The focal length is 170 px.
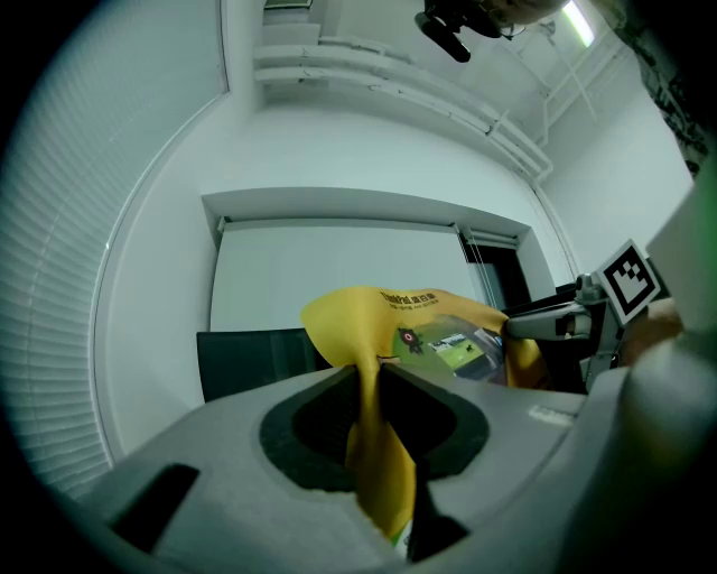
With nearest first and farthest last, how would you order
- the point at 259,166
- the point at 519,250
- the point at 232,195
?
the point at 232,195 → the point at 259,166 → the point at 519,250

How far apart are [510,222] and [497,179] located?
526mm

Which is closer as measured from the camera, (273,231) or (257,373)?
(257,373)

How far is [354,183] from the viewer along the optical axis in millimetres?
657

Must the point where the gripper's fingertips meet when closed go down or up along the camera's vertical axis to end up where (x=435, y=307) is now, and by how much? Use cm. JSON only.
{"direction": "up", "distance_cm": 2.5}

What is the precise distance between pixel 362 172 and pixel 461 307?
0.750m

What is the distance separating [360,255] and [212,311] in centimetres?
64.1

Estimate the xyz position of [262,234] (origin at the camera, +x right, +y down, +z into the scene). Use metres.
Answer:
(-0.428, -0.217, 0.650)

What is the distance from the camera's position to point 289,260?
646mm

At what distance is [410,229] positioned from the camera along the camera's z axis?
840 millimetres

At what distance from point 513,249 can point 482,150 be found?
1.177 m

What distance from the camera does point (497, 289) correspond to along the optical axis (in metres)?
1.295

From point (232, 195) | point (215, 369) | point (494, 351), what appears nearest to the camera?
point (494, 351)

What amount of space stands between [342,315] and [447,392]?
3.91 inches

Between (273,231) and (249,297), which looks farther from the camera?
(273,231)

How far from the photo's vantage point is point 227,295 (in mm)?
547

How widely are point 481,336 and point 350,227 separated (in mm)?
701

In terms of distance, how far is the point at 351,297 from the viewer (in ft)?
0.504

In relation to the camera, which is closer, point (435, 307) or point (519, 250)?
point (435, 307)

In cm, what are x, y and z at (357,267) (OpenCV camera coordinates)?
(-1.9, -7.5, 70.6)

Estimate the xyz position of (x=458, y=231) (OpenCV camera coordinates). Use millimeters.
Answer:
(586, -328, 926)

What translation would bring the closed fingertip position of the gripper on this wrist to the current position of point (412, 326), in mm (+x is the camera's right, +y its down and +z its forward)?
(47, -8, 68)

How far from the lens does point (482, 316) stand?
0.193m

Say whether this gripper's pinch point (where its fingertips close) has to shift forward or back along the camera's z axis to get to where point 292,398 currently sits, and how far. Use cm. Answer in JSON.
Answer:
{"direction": "back", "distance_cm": 4.4}

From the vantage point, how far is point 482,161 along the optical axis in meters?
1.166

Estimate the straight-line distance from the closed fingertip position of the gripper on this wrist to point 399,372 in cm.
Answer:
2.0

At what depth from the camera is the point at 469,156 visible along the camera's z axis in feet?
3.691
